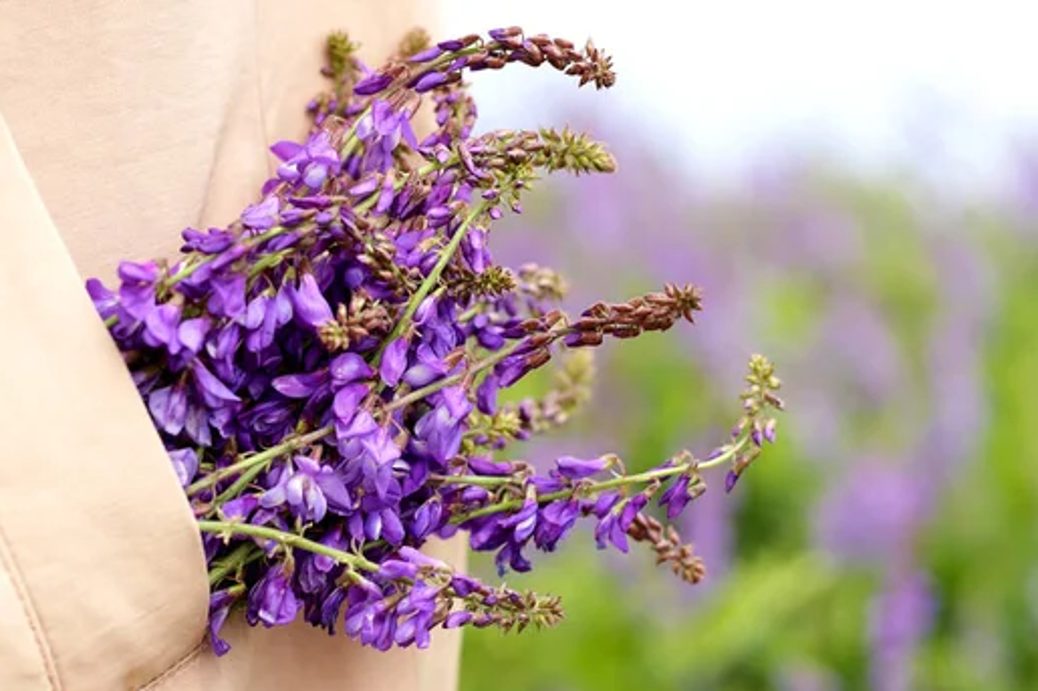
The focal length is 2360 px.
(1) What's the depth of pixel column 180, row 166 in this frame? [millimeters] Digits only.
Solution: 562
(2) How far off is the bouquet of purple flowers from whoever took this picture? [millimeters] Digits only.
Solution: 534
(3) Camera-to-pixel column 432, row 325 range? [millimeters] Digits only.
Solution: 549
